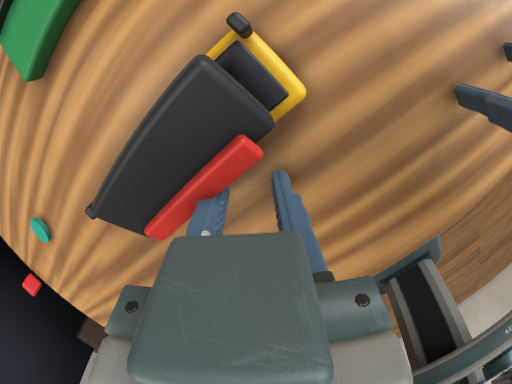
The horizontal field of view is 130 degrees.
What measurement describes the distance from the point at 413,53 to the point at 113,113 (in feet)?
0.769

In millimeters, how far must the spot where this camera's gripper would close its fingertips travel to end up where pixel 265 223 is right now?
45

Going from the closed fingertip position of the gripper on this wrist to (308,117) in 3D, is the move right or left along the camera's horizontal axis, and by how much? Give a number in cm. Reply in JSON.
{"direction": "right", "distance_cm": 4.0}

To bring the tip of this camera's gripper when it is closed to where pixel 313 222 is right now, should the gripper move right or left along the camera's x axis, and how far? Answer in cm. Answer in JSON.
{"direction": "right", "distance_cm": 5.4}

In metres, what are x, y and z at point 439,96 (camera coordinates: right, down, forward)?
(0.144, -0.075, 0.125)

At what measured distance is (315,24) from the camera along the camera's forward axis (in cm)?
11.4

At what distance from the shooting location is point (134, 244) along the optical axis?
0.224m

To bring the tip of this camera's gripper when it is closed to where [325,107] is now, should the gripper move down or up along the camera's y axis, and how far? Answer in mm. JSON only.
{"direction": "up", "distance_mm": 51}

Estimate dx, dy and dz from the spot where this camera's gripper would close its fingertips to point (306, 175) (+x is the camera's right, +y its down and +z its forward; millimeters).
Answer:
(43, -5, 1)

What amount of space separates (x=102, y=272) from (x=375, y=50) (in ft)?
1.322

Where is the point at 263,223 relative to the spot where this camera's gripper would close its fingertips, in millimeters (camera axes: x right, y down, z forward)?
(11, 35, 27)

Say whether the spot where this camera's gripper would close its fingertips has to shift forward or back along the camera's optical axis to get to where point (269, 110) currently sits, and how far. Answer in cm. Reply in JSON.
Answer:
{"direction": "back", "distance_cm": 4.6}

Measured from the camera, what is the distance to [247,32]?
0.090 m

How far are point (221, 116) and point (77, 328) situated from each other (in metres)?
2.391

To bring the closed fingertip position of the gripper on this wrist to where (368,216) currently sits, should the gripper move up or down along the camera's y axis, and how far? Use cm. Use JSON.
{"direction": "down", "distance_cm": 2.9}

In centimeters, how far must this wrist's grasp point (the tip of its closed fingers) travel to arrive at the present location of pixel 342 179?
7.2

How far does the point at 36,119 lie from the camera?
0.150 meters

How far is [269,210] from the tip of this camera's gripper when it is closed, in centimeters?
3.4

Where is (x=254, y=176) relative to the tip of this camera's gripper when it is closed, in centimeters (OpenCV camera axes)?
(0.3, -0.5, 0.4)

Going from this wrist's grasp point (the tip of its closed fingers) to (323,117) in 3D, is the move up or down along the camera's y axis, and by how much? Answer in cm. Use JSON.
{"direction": "up", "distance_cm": 4.4}
